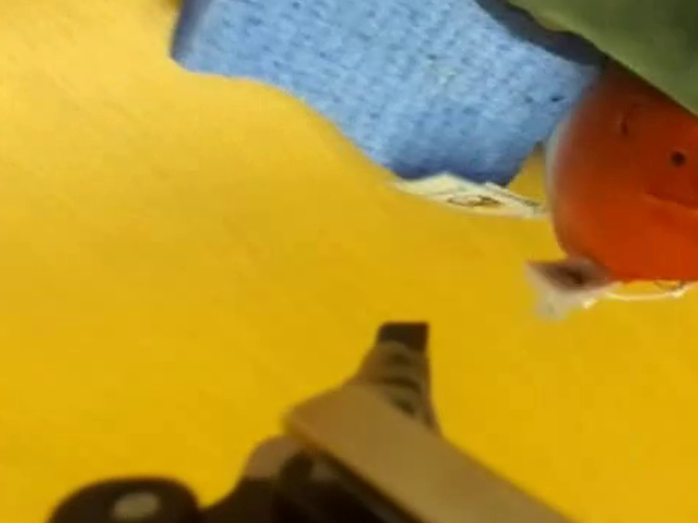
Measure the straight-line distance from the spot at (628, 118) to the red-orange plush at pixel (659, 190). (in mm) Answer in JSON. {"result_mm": 23}
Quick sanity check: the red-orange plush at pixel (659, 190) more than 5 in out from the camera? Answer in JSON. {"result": true}
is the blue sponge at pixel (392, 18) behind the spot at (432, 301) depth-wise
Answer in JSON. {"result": false}
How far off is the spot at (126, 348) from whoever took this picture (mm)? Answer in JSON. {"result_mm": 388}
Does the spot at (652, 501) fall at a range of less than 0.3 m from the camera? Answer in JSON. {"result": false}
